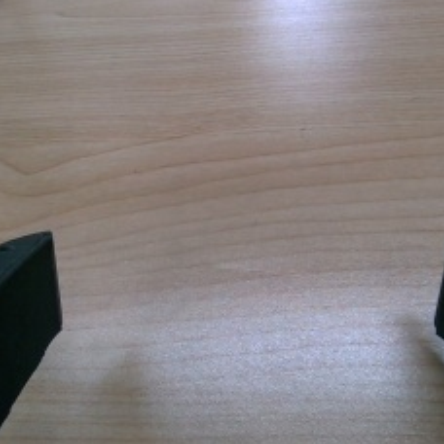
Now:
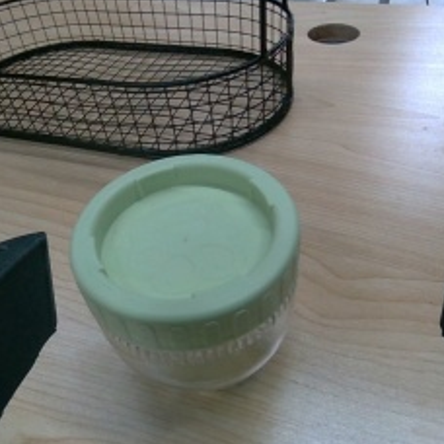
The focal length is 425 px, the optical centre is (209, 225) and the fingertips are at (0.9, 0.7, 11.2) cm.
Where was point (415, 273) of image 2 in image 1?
[122, 141]
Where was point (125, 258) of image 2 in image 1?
out of view
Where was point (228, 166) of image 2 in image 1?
out of view
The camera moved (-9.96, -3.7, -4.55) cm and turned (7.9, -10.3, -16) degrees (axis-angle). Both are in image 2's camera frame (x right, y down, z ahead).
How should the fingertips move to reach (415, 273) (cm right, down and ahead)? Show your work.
Match in image 1: (122, 141)
Lens distortion: small
Without the rotation = (122, 141) rotated by (-7.9, 10.3, 16) degrees = (217, 191)
Shift in x = 217 - 415 = -198 px
Pixels from centre = 217 - 209 = 8 px
Depth = (focal length * move right - pixels from centre * move ahead) / shift = (425 * (-9.96) - 8 * (-4.55)) / (-198) = (-4233 - (-36.4)) / (-198) = -4196.6 / (-198) = 21.2 cm
Right of the camera = (x - centre x) * depth / focal length = (415 - 209) * 21.2 / 425 = 10.3 cm
Down from the camera = (y - centre y) * depth / focal length = (273 - 225) * 21.2 / 425 = 2.4 cm
Offset = (right, down, depth) - fingertips = (10.3, 2.4, 21.2) - (0.9, 0.7, 11.2) = (9.4, 1.7, 10.0) cm
Between the fingers? no
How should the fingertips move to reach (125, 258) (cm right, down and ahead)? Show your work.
Match in image 1: out of view, so can't triangulate
Estimated depth: about 15.0 cm
Right of the camera = (x - centre x) * depth / focal length = (125 - 209) * 15.0 / 425 = -3.0 cm
Down from the camera = (y - centre y) * depth / focal length = (258 - 225) * 15.0 / 425 = 1.2 cm
Offset = (right, down, depth) - fingertips = (-3.0, 1.2, 15.0) - (0.9, 0.7, 11.2) = (-3.9, 0.5, 3.8) cm
Between the fingers? no
